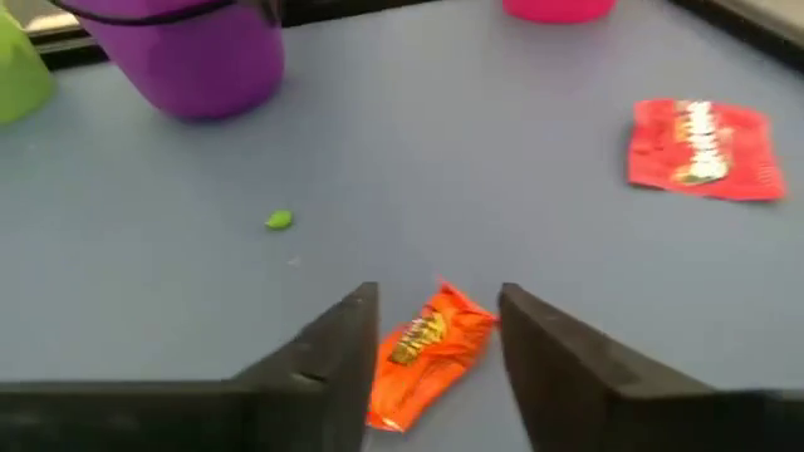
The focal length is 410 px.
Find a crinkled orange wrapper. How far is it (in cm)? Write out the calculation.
Pixel: (431, 350)
Endpoints: (394, 333), (447, 387)
Size in the image = √((447 − 394)² + (387 − 333)²) = 76 px
Physical size ≈ 3.1 cm
Distance = focal length × physical size ÷ size in the image = 410 × 3.1 ÷ 76 = 16.7 cm
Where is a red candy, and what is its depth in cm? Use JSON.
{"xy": [701, 150], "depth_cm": 23.6}
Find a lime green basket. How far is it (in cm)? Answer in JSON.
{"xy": [27, 79], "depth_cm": 36.6}
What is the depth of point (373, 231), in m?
0.233
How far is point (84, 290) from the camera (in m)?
0.226
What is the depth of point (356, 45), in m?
0.392
